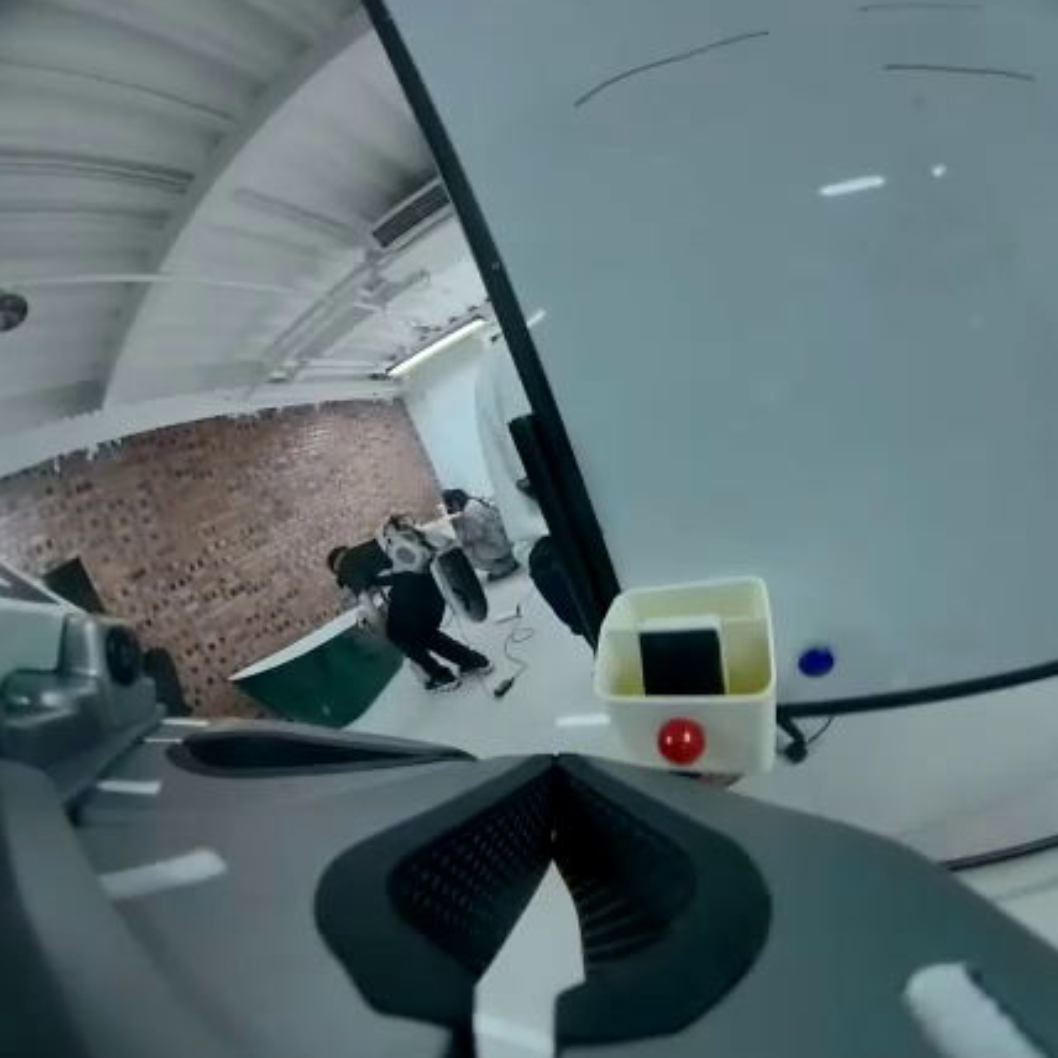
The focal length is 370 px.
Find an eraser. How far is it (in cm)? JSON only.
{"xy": [683, 658], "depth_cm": 23.0}
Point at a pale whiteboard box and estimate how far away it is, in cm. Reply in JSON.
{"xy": [740, 727], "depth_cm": 20.8}
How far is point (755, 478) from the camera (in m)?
0.24
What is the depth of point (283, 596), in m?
2.52
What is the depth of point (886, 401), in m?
0.18
